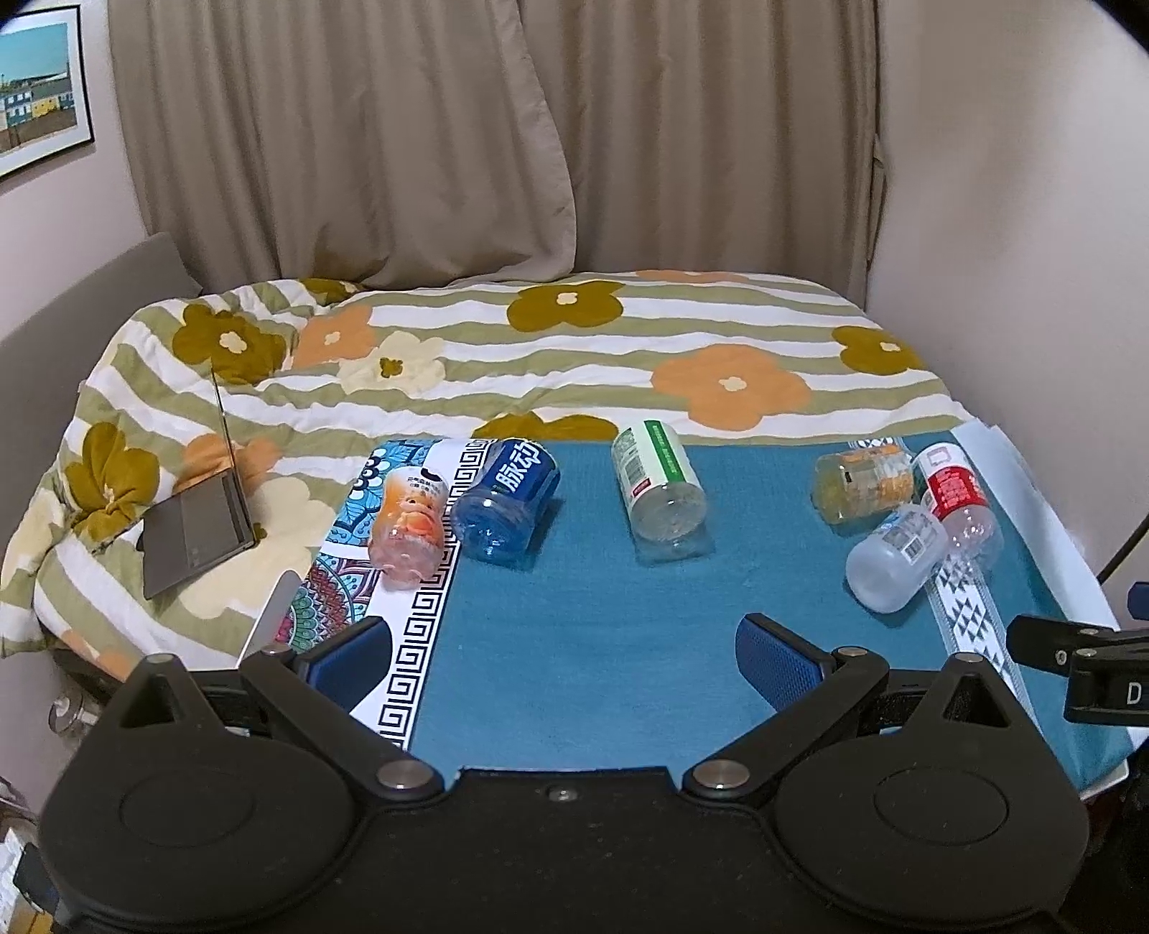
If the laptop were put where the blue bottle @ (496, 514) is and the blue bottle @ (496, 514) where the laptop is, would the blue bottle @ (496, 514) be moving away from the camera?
yes
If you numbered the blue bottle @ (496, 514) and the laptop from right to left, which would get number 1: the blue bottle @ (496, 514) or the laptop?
the blue bottle
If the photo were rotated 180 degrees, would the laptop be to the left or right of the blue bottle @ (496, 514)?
right
